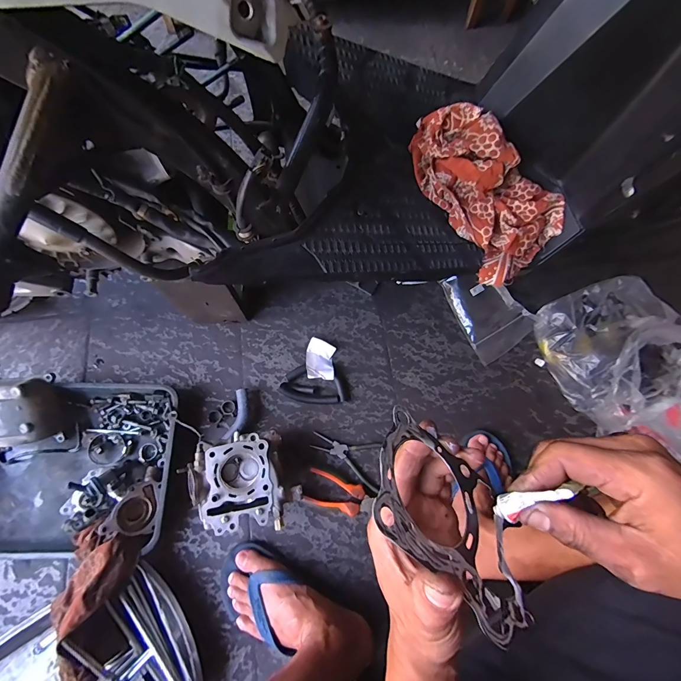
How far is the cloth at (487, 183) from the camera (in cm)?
45.7
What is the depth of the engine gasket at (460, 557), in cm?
20.7
